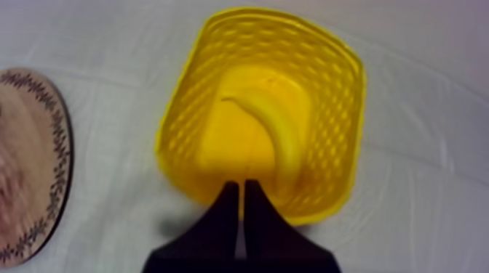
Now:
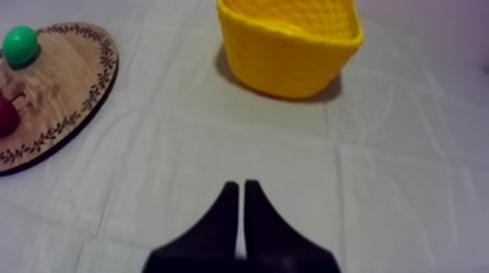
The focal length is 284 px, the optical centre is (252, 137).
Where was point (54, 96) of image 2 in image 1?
[21, 187]
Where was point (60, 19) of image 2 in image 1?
[17, 51]
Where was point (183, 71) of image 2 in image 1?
[140, 165]
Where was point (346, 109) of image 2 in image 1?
[317, 223]
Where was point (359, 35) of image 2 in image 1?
[341, 195]
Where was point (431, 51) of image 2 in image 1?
[460, 99]
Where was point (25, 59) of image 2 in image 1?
out of view
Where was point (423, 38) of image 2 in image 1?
[456, 77]
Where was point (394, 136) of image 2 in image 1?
[362, 252]
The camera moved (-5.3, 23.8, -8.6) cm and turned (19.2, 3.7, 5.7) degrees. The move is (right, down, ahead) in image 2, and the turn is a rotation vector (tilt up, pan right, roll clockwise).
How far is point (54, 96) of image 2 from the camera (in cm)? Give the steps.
Match in image 1: (21, 187)
Lens distortion: too large to triangulate
Depth ~ 30.4 cm
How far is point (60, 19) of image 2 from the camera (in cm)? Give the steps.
Match in image 1: (17, 51)
Lens distortion: too large to triangulate
Depth ~ 42.0 cm
